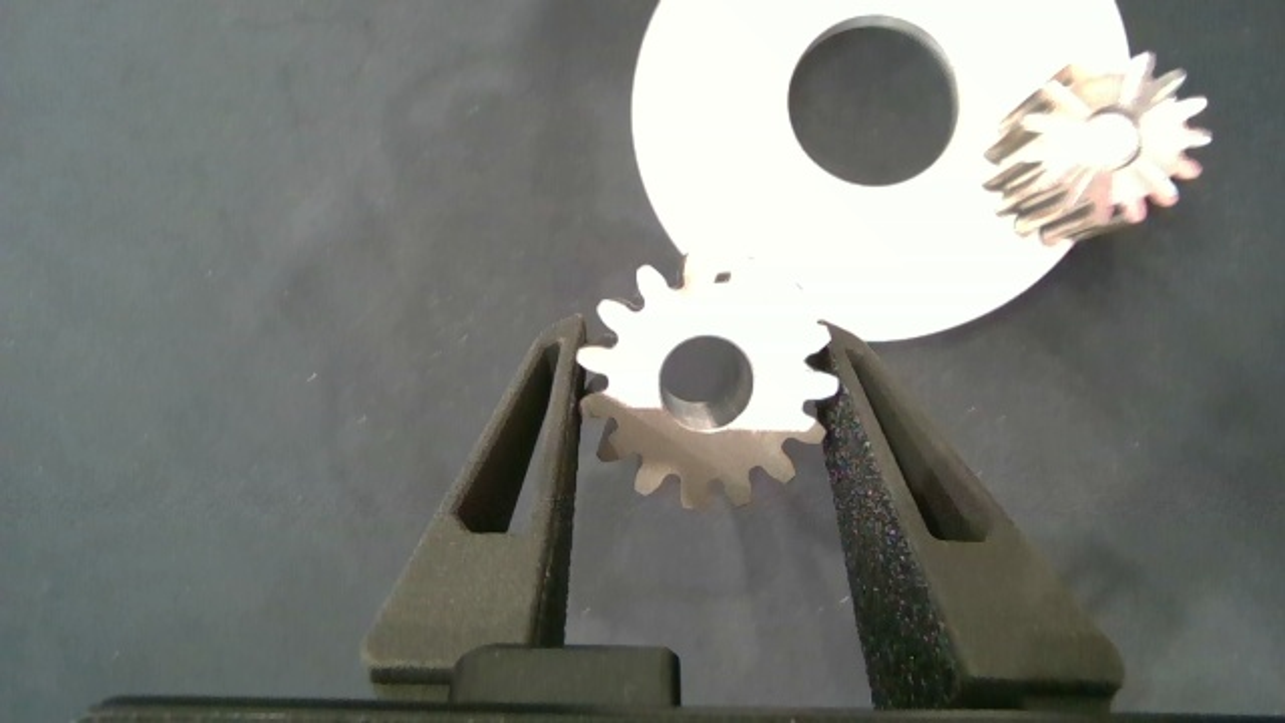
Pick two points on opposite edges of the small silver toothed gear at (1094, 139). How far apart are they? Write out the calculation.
True span ≈ 4.1 cm
Edges: (1072, 66), (1121, 225)
Apparent span = √((1121 − 1072)² + (225 − 66)²) = 166 px
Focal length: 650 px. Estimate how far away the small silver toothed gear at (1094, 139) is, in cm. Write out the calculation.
Distance from the camera = focal length × true span ÷ apparent span = 650 × 4.1 ÷ 166 = 16.1 cm
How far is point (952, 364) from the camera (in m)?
0.196
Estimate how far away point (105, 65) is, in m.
0.216
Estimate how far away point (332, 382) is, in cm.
21.1
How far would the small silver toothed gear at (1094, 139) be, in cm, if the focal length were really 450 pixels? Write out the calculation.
Distance from the camera = focal length × true span ÷ apparent span = 450 × 4.1 ÷ 166 = 11.1 cm
